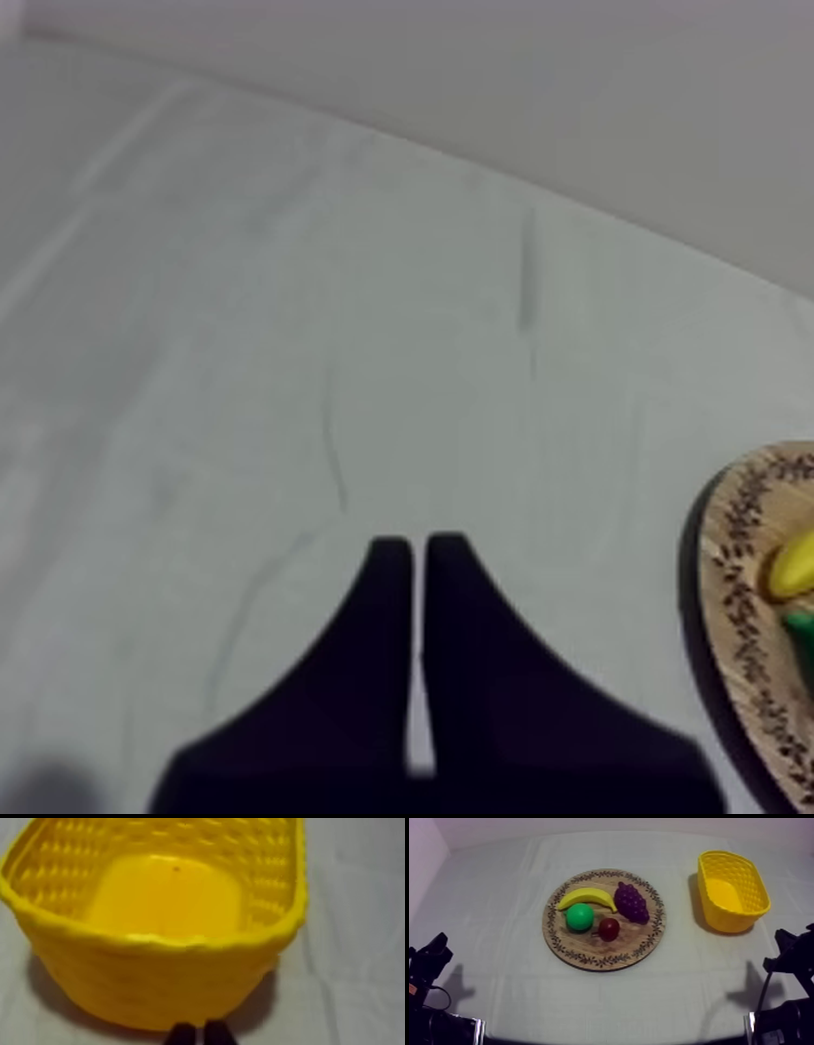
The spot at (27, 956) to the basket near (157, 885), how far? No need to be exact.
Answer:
133 millimetres.
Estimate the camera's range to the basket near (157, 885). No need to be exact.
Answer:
399 millimetres.
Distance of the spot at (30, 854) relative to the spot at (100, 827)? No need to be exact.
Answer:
119 millimetres.
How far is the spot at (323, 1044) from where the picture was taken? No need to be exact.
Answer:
307 millimetres.
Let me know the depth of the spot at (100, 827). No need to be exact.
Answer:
381 millimetres.
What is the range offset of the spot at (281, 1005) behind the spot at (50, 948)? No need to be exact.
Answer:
101 millimetres.
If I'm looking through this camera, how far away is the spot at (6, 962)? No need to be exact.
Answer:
321 millimetres.
